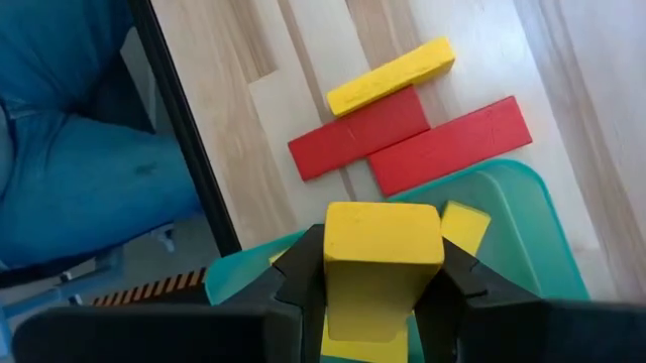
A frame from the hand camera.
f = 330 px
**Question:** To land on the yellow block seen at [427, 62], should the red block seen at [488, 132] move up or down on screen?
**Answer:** up

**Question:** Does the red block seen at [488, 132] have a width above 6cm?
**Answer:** nope

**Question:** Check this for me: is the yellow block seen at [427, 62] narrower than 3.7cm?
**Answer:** yep

